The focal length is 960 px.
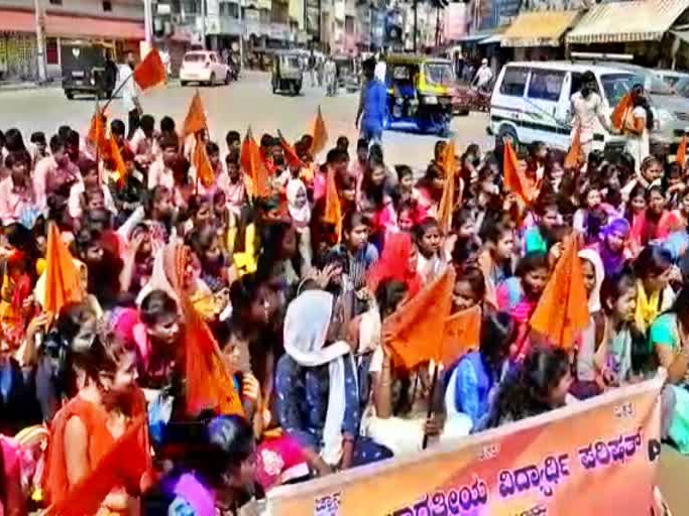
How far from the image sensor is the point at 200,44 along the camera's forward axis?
64997mm

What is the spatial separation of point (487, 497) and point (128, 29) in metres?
57.2

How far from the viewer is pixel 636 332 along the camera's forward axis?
4795mm

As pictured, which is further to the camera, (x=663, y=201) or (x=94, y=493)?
(x=663, y=201)

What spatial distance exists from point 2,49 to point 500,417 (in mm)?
43307

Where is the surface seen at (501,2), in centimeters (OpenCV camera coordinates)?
(651, -1058, 3986)

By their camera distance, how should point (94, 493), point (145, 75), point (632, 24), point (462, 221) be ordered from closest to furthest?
point (94, 493), point (462, 221), point (145, 75), point (632, 24)

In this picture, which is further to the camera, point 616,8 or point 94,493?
point 616,8

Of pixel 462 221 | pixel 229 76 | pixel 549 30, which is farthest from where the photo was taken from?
pixel 229 76

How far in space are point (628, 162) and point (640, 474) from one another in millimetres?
6971

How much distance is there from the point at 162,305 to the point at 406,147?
14969 millimetres

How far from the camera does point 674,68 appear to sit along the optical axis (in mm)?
26046

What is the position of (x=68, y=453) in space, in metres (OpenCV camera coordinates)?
(-0.94, 0.66, 3.27)

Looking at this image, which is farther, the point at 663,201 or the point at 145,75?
the point at 145,75

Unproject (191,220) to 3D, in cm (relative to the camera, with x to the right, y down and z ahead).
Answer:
(-106, -26, 664)

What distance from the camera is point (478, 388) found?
13.4ft

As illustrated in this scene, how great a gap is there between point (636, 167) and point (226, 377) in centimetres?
779

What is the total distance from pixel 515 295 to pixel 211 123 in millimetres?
18535

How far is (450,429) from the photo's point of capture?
3917mm

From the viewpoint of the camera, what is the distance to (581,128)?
12.9 m

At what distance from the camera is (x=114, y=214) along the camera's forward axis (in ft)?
23.1

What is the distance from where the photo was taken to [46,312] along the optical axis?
4951 mm

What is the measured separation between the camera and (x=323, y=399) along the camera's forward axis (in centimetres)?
389
